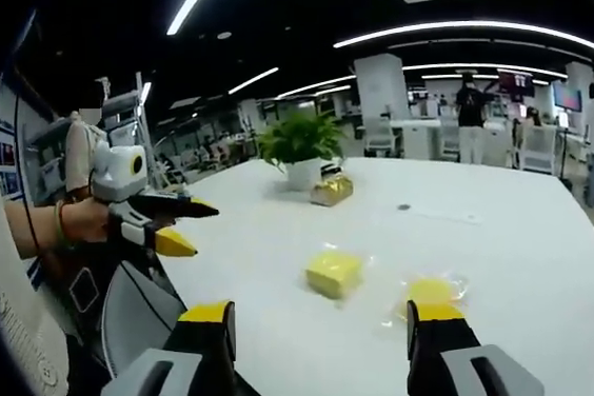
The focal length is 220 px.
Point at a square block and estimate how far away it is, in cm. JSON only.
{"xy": [334, 272], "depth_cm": 38.6}
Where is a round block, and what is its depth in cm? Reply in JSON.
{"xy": [433, 292], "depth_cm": 29.2}
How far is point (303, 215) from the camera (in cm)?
72.8
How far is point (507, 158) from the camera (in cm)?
226.4
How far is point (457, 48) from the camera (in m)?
3.729
